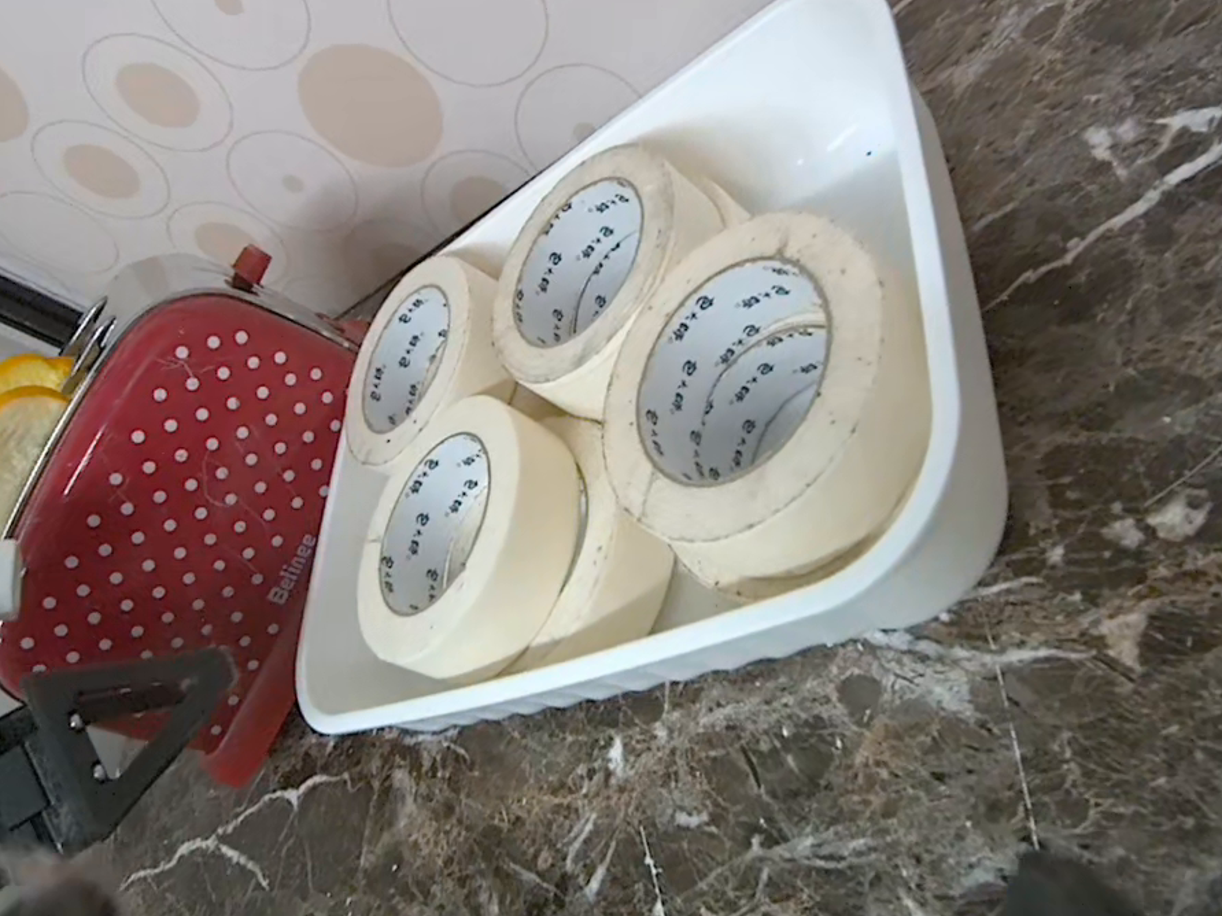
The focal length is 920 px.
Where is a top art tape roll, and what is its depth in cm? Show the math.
Pixel: (819, 435)
Opposite edges: (657, 535), (885, 272)
Size in the image = sqrt((885 - 657)^2 + (535 - 272)^2) = 348 px
Real size ≈ 10.6 cm
Depth = focal length * real size / size in the image = 920 * 10.6 / 348 = 28.0 cm
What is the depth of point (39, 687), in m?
0.37
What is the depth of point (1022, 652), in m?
0.28
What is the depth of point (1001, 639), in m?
0.29
